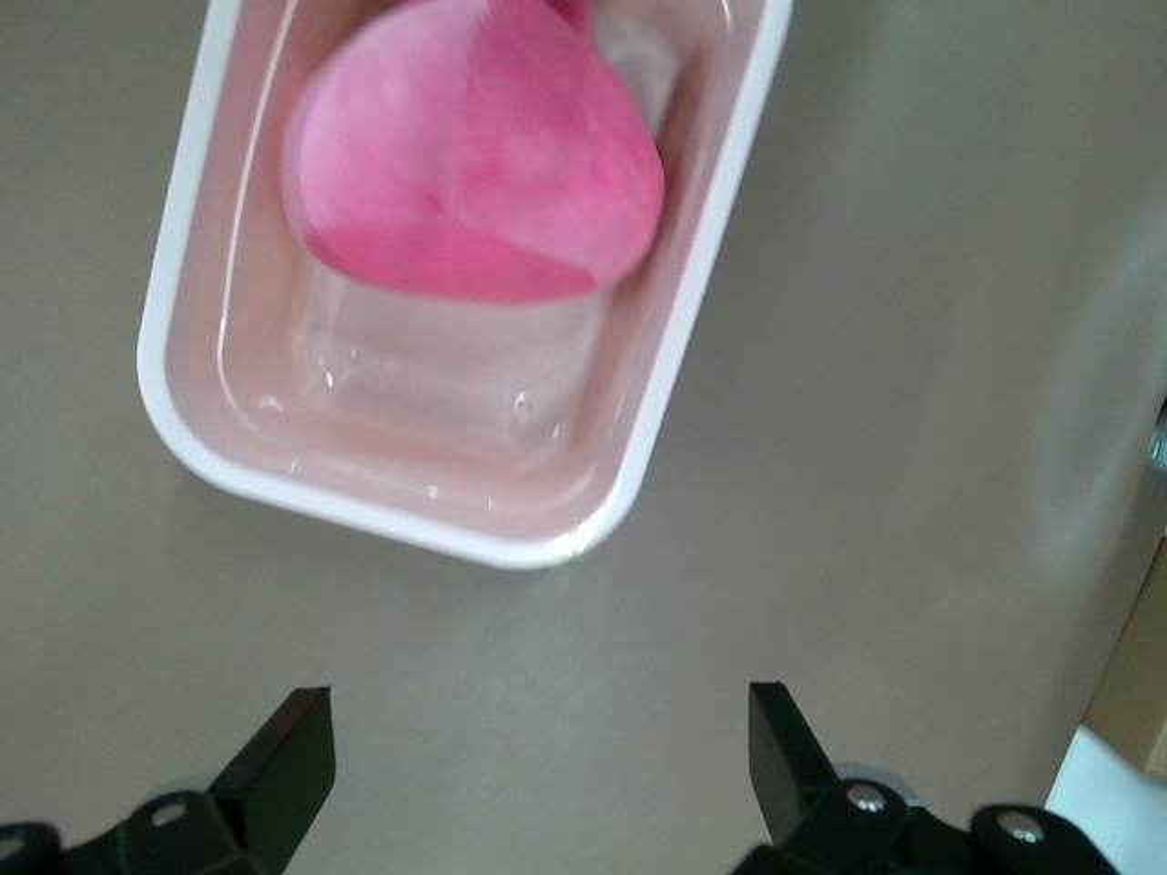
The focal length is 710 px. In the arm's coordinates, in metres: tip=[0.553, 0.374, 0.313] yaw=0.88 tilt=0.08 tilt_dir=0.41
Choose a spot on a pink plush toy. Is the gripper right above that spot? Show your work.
Pink plush toy: pixel (471, 155)
Going straight down, the gripper lands at: (536, 496)
Gap right in the picture ~ -0.027 m
Gap up in the picture ~ 0.166 m
Picture right, in the arm's axes = (cos(yaw), sin(yaw)) = (cos(0.88), sin(0.88)) = (0.637, 0.771)
Picture up, in the arm's axes = (-sin(yaw), cos(yaw)) = (-0.771, 0.637)
Move = gap right * picture right + gap up * picture up = -0.027 * (0.637, 0.771) + 0.166 * (-0.771, 0.637) = (-0.145, 0.085) m
Goal = tip + move = (0.553, 0.374) + (-0.145, 0.085) = (0.408, 0.459) m
Distance to move = sqrt((-0.145)**2 + 0.085**2) = 0.168 m
Lined up (within 0.02 m)? 0.168 >= 0.02, so no
